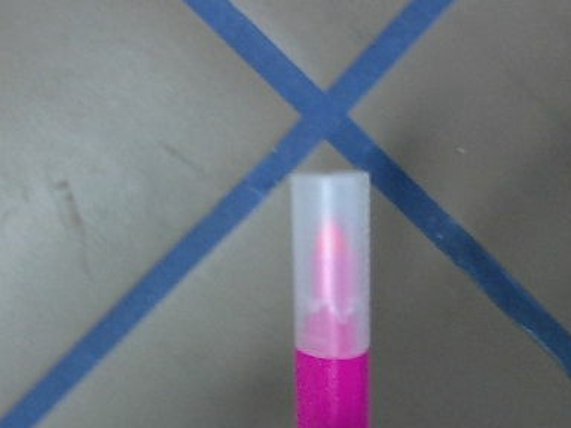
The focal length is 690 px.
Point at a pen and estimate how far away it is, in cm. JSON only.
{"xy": [330, 201], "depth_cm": 13.7}
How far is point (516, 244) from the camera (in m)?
0.223
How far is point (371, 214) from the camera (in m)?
0.221
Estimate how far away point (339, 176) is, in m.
0.137
